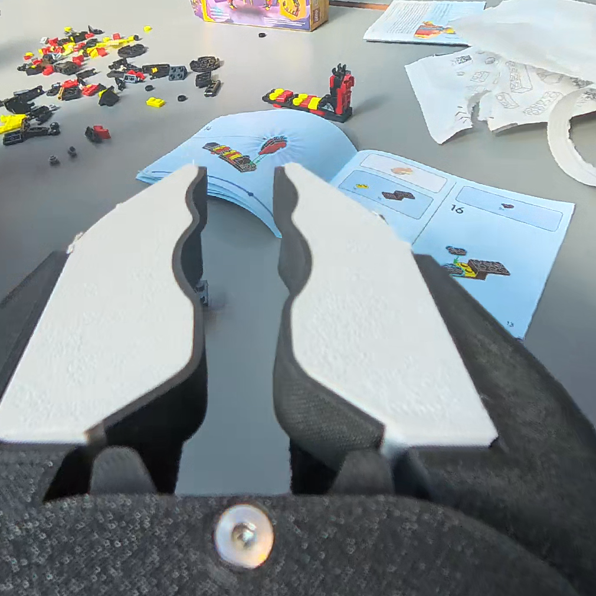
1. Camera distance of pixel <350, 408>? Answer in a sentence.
Its depth is about 2.8 inches.
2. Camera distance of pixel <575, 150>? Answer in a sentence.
Its depth is about 12.5 inches.
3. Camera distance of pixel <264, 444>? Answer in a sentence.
Its depth is about 8.1 inches.
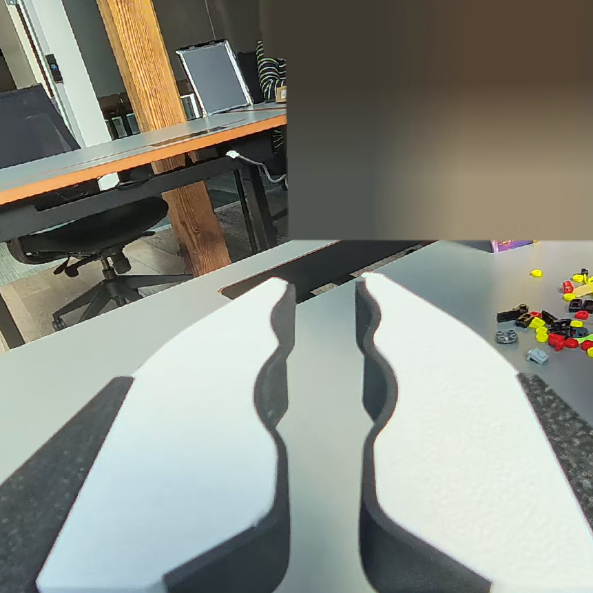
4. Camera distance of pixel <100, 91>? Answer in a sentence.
Its depth is about 146.5 inches.
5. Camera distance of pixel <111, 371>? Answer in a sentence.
Its depth is about 18.7 inches.
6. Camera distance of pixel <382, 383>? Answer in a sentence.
Its depth is about 3.8 inches.
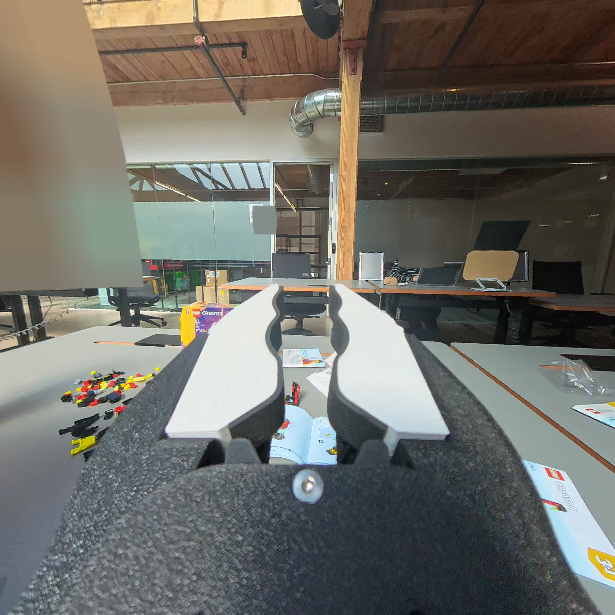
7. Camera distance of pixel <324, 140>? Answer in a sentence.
Its depth is about 147.5 inches.
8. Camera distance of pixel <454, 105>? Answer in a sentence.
Its depth is about 108.7 inches.
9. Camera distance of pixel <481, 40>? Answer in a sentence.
Its depth is about 116.0 inches.
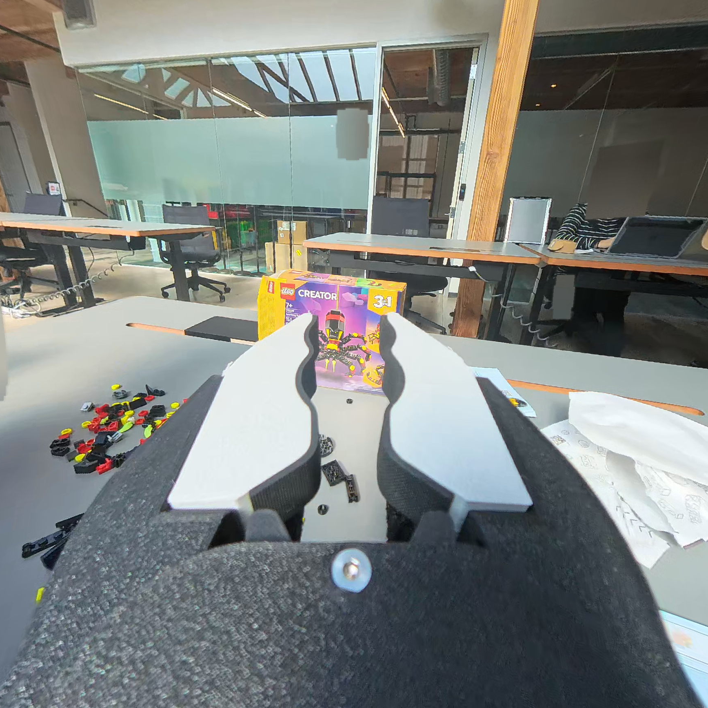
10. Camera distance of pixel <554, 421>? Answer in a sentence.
Its depth is about 15.5 inches.
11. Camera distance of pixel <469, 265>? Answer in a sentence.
Its depth is about 69.2 inches.
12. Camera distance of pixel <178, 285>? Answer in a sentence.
Its depth is about 97.7 inches.
